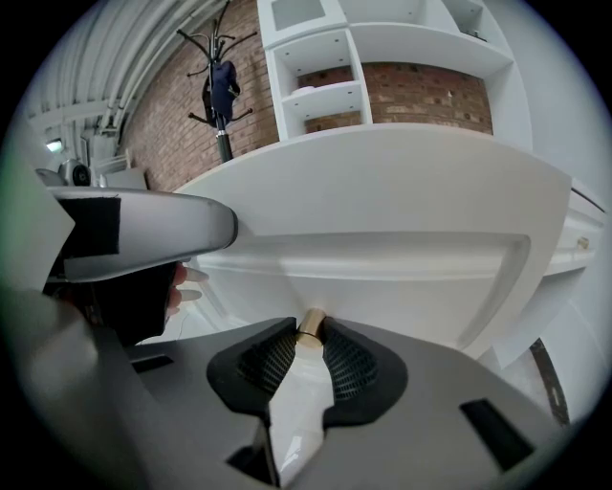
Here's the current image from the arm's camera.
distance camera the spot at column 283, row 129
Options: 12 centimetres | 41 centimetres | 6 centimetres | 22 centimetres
41 centimetres
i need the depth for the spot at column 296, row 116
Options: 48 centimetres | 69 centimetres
48 centimetres
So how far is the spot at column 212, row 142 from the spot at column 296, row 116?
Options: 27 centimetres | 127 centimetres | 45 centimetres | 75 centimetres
75 centimetres
